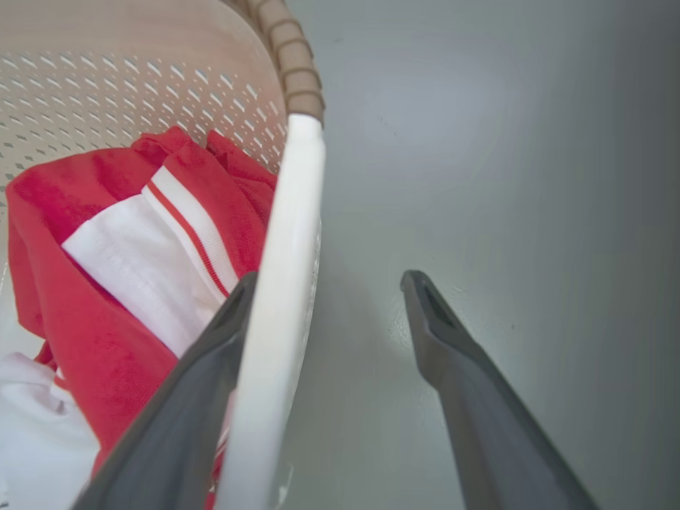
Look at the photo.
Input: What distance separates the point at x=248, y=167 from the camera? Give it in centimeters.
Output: About 19.5cm.
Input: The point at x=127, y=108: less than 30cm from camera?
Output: Yes.
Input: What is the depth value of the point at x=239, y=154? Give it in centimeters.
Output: About 19.5cm.
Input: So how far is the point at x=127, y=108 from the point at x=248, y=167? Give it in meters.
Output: About 0.072m.
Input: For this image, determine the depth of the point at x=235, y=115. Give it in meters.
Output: About 0.171m.
